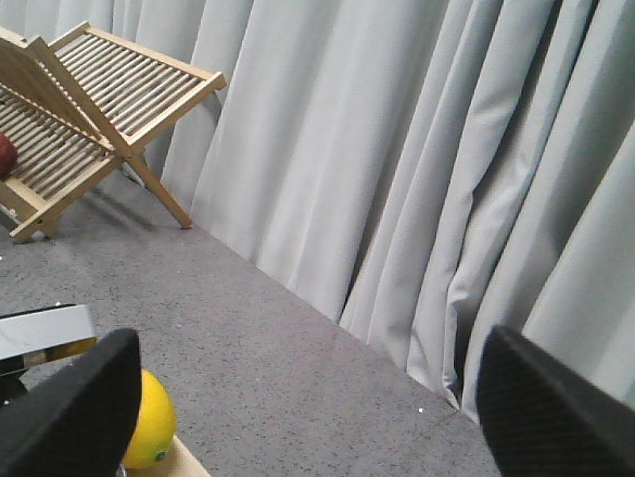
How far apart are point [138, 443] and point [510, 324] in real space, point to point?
About 16.1 inches.
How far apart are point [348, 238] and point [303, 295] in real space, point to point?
About 5.0 inches.
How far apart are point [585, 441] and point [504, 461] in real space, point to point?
About 1.2 inches.
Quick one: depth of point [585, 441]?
About 3.1 inches.
